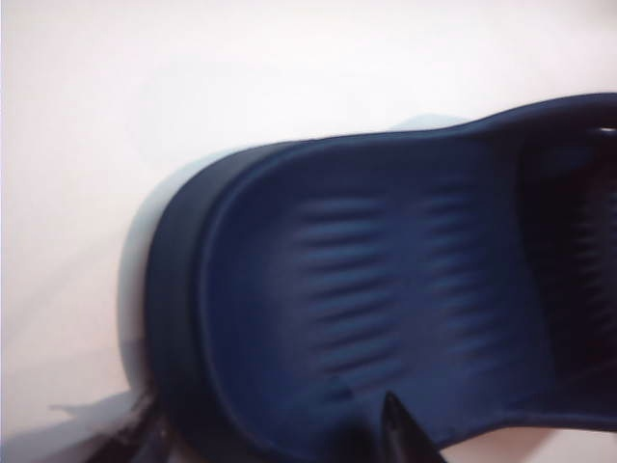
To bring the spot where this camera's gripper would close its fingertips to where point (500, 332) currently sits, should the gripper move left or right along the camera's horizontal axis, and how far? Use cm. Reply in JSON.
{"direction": "right", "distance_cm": 6.7}

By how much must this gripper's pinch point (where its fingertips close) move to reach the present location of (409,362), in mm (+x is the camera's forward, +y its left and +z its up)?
(21, -34, 4)

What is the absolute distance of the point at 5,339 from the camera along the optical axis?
3.54 inches

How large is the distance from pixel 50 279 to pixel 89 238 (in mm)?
12

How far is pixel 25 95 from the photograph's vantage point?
0.317 ft

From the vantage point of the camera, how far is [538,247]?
0.160 metres

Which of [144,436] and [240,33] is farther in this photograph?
[240,33]

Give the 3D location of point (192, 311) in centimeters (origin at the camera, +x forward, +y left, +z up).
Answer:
(8.6, 2.4, -1.5)

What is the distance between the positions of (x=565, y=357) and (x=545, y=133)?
0.079 m

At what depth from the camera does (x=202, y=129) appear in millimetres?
118

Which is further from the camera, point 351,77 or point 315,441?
point 351,77

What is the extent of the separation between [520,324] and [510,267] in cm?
1.9

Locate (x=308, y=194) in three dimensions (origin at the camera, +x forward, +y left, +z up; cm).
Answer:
(10.4, 0.2, 0.9)

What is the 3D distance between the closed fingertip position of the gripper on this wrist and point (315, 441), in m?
0.012

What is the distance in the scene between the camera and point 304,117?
0.136 meters

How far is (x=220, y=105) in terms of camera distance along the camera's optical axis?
12.1cm

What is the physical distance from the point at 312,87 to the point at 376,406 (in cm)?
9.6

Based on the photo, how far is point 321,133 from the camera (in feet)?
0.456

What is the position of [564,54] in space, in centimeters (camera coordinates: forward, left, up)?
(23.0, -12.9, 9.3)

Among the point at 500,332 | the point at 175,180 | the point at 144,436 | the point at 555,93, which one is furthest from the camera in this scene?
the point at 555,93

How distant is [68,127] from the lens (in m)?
0.101

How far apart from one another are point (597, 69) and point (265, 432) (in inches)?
10.51

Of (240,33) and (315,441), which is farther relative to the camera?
(240,33)

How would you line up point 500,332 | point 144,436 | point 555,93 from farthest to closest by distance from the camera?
point 555,93 → point 500,332 → point 144,436

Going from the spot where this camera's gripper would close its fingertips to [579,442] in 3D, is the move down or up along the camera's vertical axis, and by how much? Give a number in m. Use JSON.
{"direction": "down", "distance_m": 0.056}

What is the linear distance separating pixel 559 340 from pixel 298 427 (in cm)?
11.0

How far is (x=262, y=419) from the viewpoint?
91 mm
